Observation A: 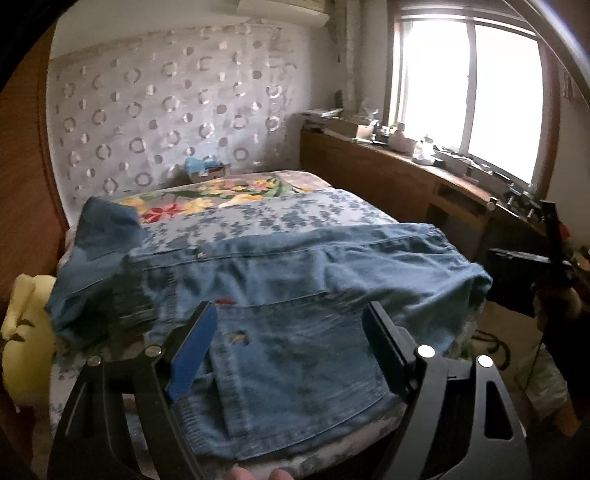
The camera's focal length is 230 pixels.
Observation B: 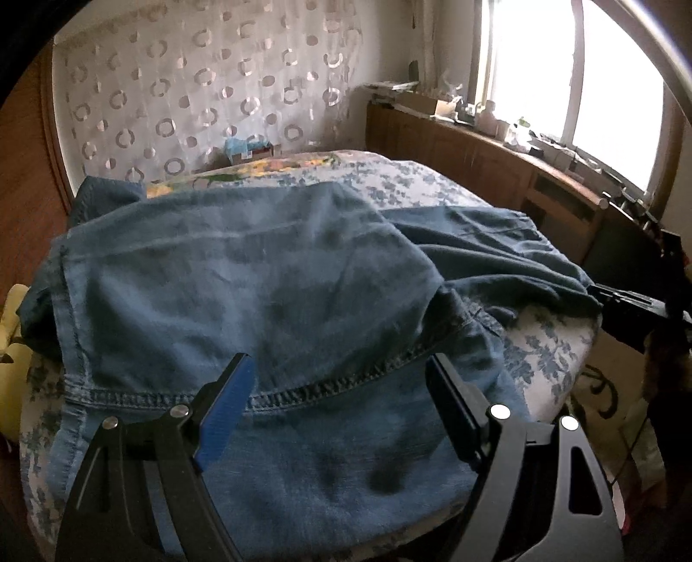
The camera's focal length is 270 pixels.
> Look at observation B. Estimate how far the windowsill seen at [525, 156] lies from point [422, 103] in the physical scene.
0.864 m
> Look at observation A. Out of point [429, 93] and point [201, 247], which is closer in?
point [201, 247]
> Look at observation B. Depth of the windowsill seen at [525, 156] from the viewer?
1.047 m
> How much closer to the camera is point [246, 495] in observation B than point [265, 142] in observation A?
2.008 m
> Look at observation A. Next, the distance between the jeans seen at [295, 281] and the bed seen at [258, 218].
0.234 m
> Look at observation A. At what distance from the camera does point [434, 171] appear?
1.234 m
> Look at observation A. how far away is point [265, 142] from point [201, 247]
2.131 m
